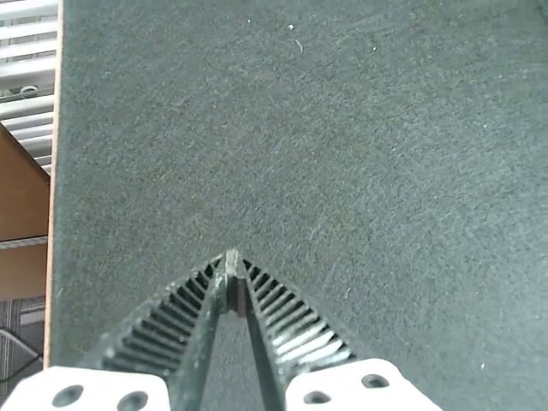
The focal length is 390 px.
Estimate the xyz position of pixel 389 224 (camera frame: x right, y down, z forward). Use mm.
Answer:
(51, 8, 173)

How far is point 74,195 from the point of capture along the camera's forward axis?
172 millimetres

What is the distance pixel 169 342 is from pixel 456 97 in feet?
0.608

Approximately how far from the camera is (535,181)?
18.3 centimetres

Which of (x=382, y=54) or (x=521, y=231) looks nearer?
(x=521, y=231)

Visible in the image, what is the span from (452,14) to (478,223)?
0.130 meters

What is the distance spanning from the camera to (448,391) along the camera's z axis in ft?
0.484

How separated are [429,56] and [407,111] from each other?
4.1 centimetres

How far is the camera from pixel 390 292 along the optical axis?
161mm

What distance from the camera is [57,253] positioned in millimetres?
163

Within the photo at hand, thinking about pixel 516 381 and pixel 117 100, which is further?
pixel 117 100

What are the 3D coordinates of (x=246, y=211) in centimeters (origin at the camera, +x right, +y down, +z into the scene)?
(-1.3, 0.2, 17.3)

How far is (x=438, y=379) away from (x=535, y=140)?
12.6cm

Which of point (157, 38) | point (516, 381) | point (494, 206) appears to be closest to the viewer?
point (516, 381)

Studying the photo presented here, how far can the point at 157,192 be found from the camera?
0.175 meters

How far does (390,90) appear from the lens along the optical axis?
0.201m

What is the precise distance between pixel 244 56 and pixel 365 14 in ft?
0.247

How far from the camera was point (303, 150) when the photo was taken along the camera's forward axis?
7.33 inches

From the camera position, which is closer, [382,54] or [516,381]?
[516,381]

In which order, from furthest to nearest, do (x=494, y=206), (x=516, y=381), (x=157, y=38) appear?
(x=157, y=38), (x=494, y=206), (x=516, y=381)

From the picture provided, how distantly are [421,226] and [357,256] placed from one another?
0.108ft

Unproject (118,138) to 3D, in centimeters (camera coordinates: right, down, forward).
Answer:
(-7.4, -3.2, 18.4)

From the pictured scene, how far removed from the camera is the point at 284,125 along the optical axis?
7.53 inches
